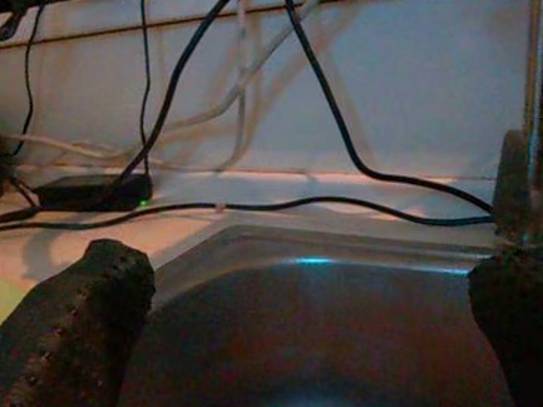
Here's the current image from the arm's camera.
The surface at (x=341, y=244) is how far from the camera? 0.421m
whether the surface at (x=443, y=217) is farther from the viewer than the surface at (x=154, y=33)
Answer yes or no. no
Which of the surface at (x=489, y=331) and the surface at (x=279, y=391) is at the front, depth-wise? the surface at (x=489, y=331)
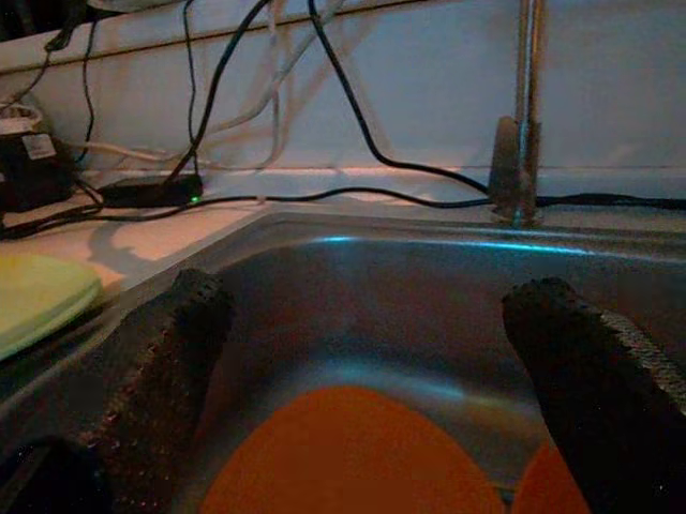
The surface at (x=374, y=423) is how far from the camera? 0.385m
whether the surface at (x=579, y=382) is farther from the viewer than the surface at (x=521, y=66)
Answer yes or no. no
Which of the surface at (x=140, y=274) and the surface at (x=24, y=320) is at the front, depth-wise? the surface at (x=24, y=320)
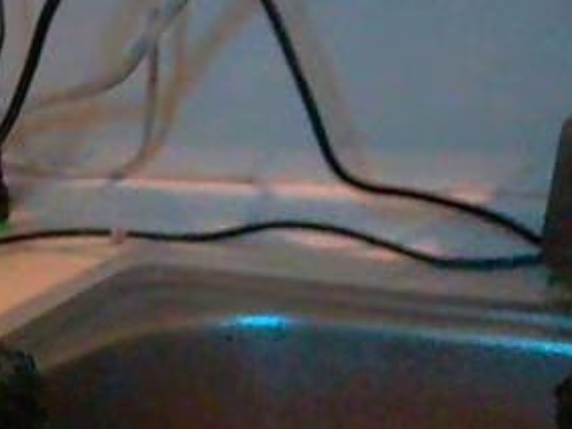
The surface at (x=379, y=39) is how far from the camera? 0.450m
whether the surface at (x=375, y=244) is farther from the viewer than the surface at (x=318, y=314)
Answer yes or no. yes
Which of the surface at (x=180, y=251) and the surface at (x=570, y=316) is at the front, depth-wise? the surface at (x=570, y=316)
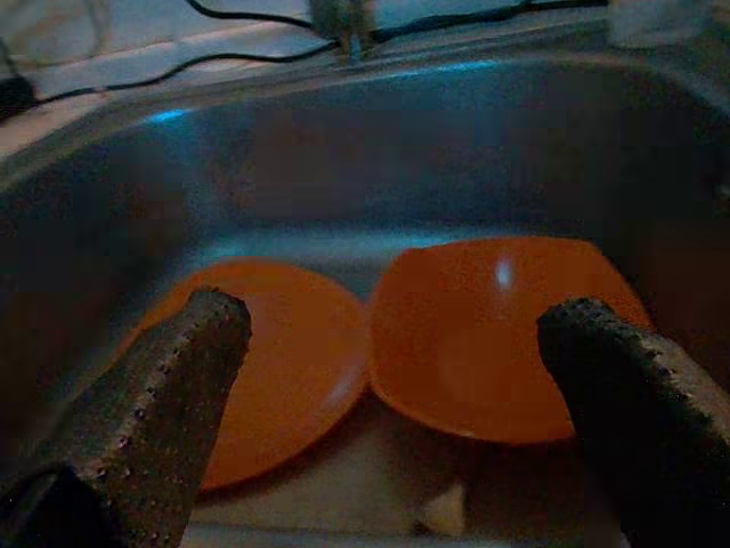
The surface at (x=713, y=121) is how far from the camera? 0.221m
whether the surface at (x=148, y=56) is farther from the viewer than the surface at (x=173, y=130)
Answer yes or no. yes
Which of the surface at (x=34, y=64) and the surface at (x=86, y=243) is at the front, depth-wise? the surface at (x=86, y=243)
